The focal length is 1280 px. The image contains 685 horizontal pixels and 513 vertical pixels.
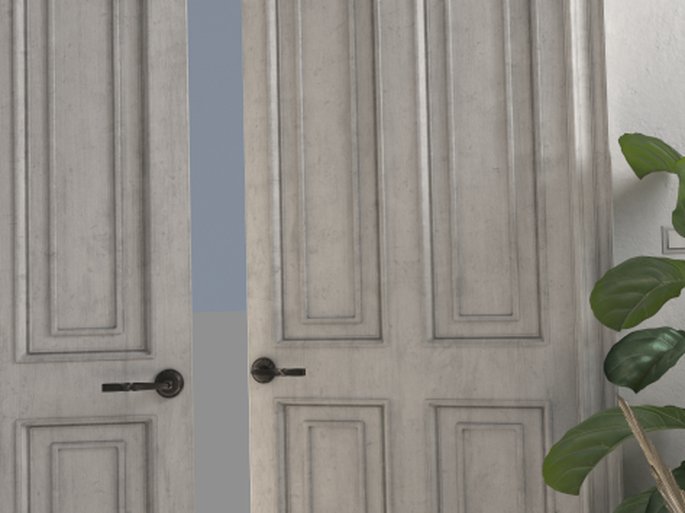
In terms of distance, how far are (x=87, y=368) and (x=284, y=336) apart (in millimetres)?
639

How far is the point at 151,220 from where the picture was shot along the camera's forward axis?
3616 mm

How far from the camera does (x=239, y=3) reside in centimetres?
4362

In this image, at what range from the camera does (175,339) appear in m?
3.62

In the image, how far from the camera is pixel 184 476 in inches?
142

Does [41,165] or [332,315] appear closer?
[41,165]

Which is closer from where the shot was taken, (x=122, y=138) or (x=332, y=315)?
(x=122, y=138)

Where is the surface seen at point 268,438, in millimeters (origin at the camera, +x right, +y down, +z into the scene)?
(-223, 553, 3983)

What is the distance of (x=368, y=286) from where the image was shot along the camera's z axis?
3.87 m

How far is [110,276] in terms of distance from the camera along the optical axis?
3642 millimetres

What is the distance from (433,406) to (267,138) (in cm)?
97

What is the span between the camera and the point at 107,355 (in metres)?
3.62

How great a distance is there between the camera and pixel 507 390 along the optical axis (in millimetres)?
3679

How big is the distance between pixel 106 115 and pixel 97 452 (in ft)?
3.08

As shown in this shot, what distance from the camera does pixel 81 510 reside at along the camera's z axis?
3.64 m

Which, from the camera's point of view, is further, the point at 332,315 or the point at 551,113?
the point at 332,315

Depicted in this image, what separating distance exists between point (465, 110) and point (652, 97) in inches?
21.4

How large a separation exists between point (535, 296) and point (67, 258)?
4.33ft

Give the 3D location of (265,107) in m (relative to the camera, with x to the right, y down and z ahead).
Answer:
(-0.24, -0.46, 3.99)

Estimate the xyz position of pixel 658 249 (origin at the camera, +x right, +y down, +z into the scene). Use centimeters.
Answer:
(89, -2, 359)

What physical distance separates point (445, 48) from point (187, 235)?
0.93 meters
